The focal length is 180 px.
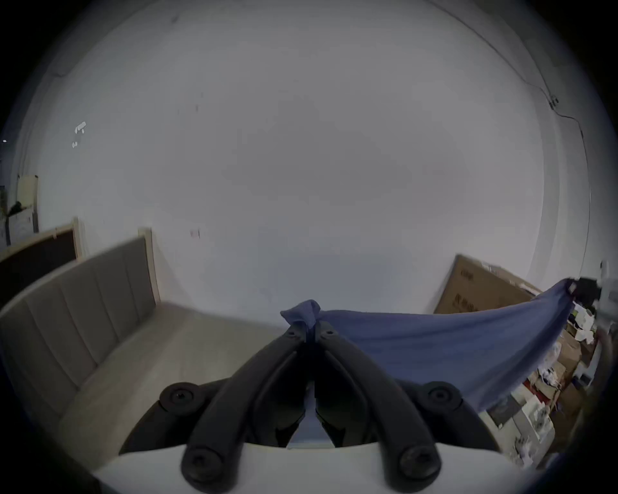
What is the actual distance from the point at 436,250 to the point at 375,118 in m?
0.645

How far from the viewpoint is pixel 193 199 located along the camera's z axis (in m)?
0.626

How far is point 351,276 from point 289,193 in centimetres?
42.0

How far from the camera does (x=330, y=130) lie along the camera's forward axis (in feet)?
1.895

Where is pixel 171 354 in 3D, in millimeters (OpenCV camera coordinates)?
(-502, 389, 467)

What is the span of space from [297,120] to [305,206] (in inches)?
12.93

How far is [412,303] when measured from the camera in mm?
817

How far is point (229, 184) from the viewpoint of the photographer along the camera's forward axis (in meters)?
0.620

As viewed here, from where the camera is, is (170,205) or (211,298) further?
(211,298)

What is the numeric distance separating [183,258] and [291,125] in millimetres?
711

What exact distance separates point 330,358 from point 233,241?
27.05 inches

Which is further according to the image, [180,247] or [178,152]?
[180,247]

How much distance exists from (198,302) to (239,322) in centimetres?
23.1

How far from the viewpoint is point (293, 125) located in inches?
22.39

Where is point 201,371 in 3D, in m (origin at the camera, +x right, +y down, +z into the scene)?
(-0.363, 0.415, 0.453)

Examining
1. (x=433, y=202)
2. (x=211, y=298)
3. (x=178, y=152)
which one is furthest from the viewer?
(x=211, y=298)

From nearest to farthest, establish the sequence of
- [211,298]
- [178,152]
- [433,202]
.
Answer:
[178,152]
[433,202]
[211,298]

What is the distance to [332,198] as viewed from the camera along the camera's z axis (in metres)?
0.653

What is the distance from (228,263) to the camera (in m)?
0.709

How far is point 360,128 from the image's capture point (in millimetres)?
576

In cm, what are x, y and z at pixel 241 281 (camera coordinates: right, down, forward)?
(-28.8, 14.2, 73.4)

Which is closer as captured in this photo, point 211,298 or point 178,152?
point 178,152

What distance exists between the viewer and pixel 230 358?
0.550 meters
